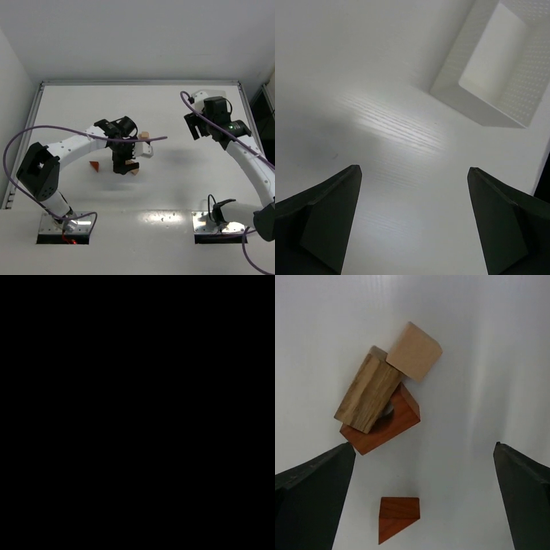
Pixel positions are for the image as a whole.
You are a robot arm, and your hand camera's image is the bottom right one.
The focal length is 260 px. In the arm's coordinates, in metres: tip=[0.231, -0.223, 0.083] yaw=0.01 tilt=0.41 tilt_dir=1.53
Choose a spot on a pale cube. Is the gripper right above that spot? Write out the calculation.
Pale cube: pixel (413, 350)
Going straight down, the gripper lands at: (424, 395)
Error right in the image ≈ -0.006 m
Error up in the image ≈ 0.046 m
Image right, in the arm's axes = (cos(yaw), sin(yaw)) = (cos(0.01), sin(0.01)) = (1.000, 0.010)
Image up, in the arm's axes = (-sin(yaw), cos(yaw)) = (-0.010, 1.000)
Move = error right × image right + error up × image up = -0.006 × (1.000, 0.010) + 0.046 × (-0.010, 1.000) = (-0.006, 0.046) m
Target = tip + move = (0.231, -0.223) + (-0.006, 0.046) = (0.225, -0.177) m
Distance to move = √((-0.006)² + 0.046²) = 0.046 m
Lined up (within 0.02 m)? 0.046 ≥ 0.02, so no
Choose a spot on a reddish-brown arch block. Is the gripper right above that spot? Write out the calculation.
Reddish-brown arch block: pixel (394, 427)
Going straight down, the gripper lands at: (424, 395)
Error right in the image ≈ -0.023 m
Error up in the image ≈ -0.015 m
Image right, in the arm's axes = (cos(yaw), sin(yaw)) = (cos(0.01), sin(0.01)) = (1.000, 0.010)
Image up, in the arm's axes = (-sin(yaw), cos(yaw)) = (-0.010, 1.000)
Move = error right × image right + error up × image up = -0.023 × (1.000, 0.010) + (-0.015) × (-0.010, 1.000) = (-0.023, -0.015) m
Target = tip + move = (0.231, -0.223) + (-0.023, -0.015) = (0.208, -0.238) m
Distance to move = √((-0.023)² + (-0.015)²) = 0.027 m
Lined up (within 0.02 m)? 0.027 ≥ 0.02, so no
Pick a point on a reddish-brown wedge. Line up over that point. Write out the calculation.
Reddish-brown wedge: pixel (398, 517)
Going straight down, the gripper lands at: (424, 395)
Error right in the image ≈ -0.028 m
Error up in the image ≈ -0.121 m
Image right, in the arm's axes = (cos(yaw), sin(yaw)) = (cos(0.01), sin(0.01)) = (1.000, 0.010)
Image up, in the arm's axes = (-sin(yaw), cos(yaw)) = (-0.010, 1.000)
Move = error right × image right + error up × image up = -0.028 × (1.000, 0.010) + (-0.121) × (-0.010, 1.000) = (-0.027, -0.121) m
Target = tip + move = (0.231, -0.223) + (-0.027, -0.121) = (0.204, -0.344) m
Distance to move = √((-0.027)² + (-0.121)²) = 0.124 m
Lined up before the move (within 0.02 m)? 0.124 ≥ 0.02, so no
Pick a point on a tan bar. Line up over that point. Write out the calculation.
Tan bar: pixel (366, 392)
Going straight down, the gripper lands at: (424, 395)
Error right in the image ≈ -0.042 m
Error up in the image ≈ 0.016 m
Image right, in the arm's axes = (cos(yaw), sin(yaw)) = (cos(0.01), sin(0.01)) = (1.000, 0.010)
Image up, in the arm's axes = (-sin(yaw), cos(yaw)) = (-0.010, 1.000)
Move = error right × image right + error up × image up = -0.042 × (1.000, 0.010) + 0.016 × (-0.010, 1.000) = (-0.042, 0.016) m
Target = tip + move = (0.231, -0.223) + (-0.042, 0.016) = (0.189, -0.207) m
Distance to move = √((-0.042)² + 0.016²) = 0.045 m
Lined up before the move (within 0.02 m)? 0.045 ≥ 0.02, so no
